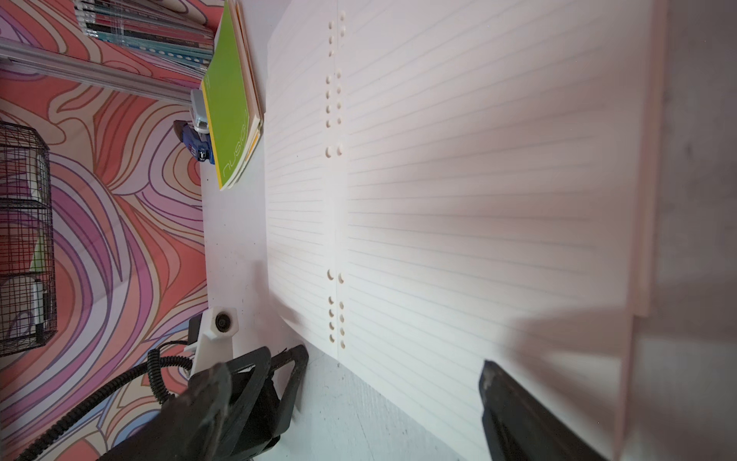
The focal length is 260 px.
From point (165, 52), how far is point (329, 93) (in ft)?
1.619

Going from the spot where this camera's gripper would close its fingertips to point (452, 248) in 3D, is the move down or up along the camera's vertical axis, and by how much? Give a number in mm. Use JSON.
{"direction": "up", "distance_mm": 42}

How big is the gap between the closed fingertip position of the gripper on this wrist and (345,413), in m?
0.140

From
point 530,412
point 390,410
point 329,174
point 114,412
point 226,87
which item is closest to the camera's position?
point 530,412

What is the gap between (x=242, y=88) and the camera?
33.5 centimetres

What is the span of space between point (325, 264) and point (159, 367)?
0.679 ft

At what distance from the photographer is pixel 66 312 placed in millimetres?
562

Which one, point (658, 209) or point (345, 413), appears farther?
point (345, 413)

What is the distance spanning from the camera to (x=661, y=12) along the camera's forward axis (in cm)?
7.3

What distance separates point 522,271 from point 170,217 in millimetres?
817

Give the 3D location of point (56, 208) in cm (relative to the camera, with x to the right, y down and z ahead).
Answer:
(-66.3, -4.4, 56.6)

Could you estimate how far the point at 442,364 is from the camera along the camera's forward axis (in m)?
0.133

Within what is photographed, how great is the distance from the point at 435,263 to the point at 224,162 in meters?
0.374

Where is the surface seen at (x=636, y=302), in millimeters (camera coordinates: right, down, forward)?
(87, 21, 80)

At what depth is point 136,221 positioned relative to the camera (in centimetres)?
64.8

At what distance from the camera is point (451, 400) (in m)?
0.131

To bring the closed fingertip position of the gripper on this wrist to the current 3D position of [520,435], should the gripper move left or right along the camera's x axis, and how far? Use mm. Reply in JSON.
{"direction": "right", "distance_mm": 46}

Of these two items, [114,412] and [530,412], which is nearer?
[530,412]

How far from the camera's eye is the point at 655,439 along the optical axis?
7.8 centimetres

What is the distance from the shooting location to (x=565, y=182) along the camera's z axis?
9.0 cm

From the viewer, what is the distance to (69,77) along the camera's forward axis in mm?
587

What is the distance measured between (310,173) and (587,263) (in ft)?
0.629

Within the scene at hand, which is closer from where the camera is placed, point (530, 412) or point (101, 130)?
point (530, 412)

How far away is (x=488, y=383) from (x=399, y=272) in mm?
70

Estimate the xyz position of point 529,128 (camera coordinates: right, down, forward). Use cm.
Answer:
(6.5, -3.6, 9.8)

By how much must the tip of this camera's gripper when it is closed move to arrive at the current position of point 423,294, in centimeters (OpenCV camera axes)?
(3.5, -1.8, 4.4)

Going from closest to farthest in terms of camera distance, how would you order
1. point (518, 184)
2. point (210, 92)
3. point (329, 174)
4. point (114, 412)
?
point (518, 184)
point (329, 174)
point (210, 92)
point (114, 412)
